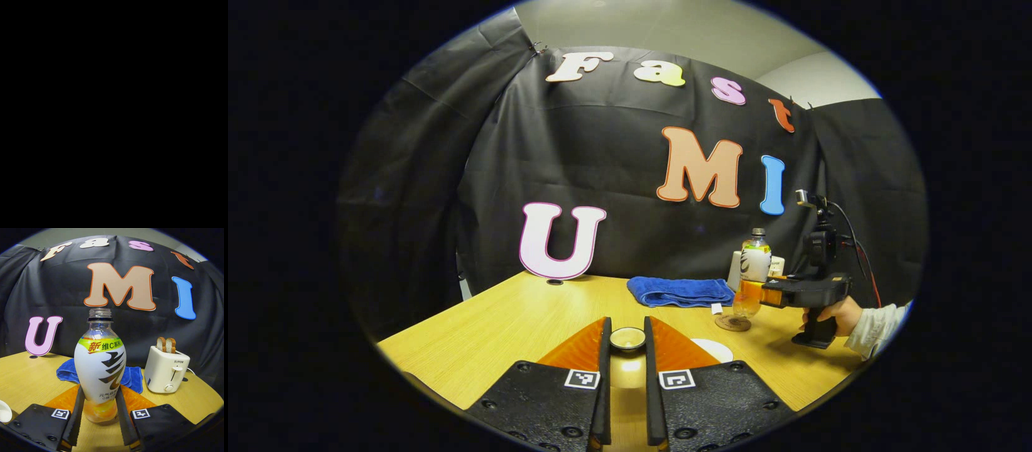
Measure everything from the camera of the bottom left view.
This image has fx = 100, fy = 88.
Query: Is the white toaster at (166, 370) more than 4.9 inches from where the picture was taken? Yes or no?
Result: Yes
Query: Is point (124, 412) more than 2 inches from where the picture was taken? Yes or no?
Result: Yes
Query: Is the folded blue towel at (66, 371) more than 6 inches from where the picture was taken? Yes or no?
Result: Yes
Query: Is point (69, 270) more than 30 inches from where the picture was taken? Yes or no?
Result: No
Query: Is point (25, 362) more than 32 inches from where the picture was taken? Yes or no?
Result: No
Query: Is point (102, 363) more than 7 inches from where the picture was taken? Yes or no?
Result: No
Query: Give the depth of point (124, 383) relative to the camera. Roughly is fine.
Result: 12 inches
